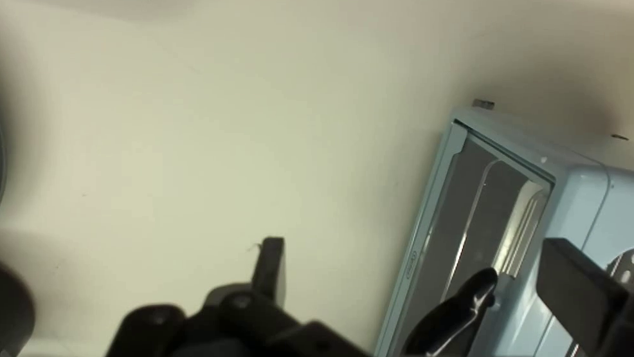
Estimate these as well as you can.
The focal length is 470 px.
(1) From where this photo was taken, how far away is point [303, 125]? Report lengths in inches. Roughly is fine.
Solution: ~16 inches.
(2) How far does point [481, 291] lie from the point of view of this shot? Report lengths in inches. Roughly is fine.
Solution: ~10 inches.
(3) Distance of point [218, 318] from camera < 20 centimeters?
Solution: Yep.
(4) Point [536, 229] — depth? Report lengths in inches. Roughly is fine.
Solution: ~9 inches.
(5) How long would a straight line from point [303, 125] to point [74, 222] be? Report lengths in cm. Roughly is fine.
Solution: ~22 centimeters.
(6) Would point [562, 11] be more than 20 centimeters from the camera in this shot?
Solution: Yep.
